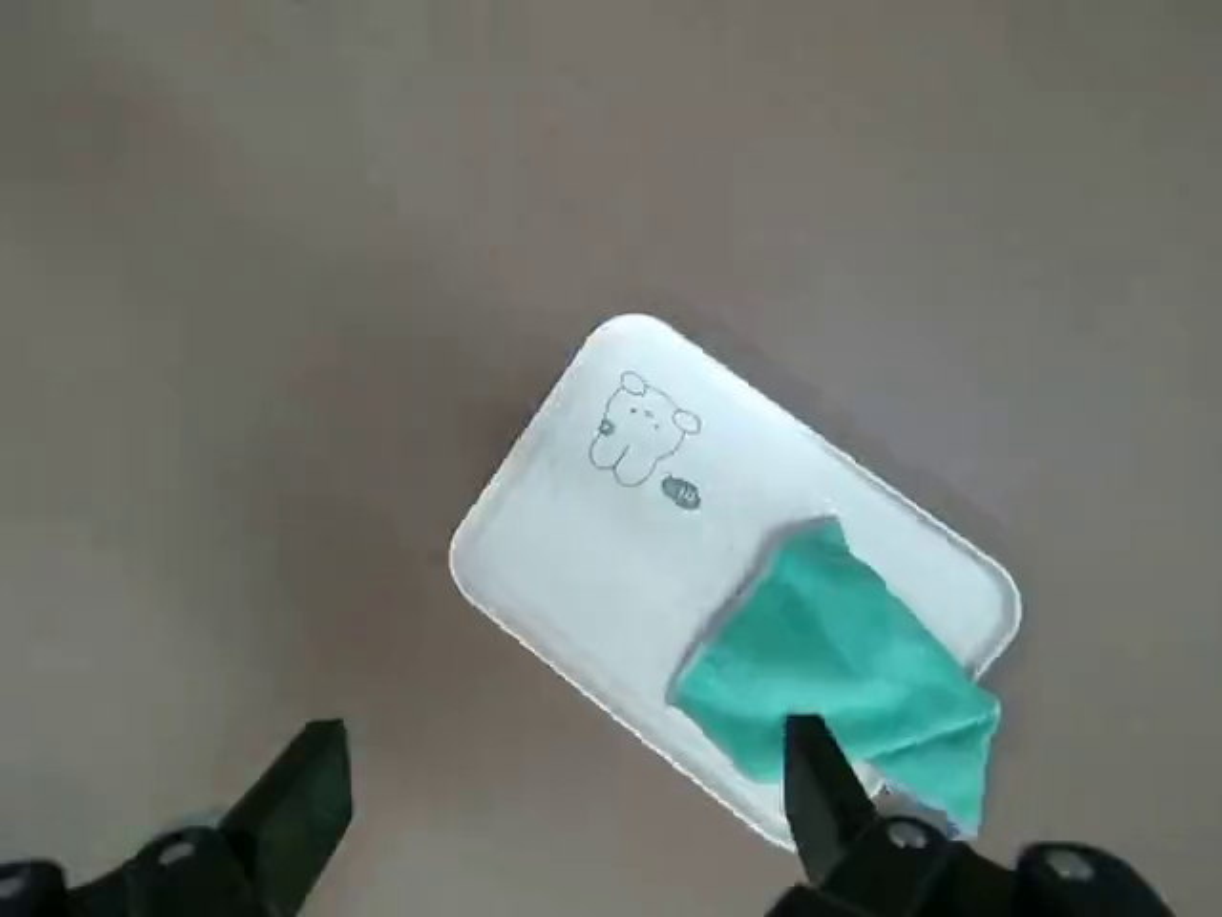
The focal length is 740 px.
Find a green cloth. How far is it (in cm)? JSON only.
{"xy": [821, 640], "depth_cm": 41.6}
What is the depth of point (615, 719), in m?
0.474
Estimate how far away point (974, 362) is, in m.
0.427
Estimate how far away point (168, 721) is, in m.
0.545
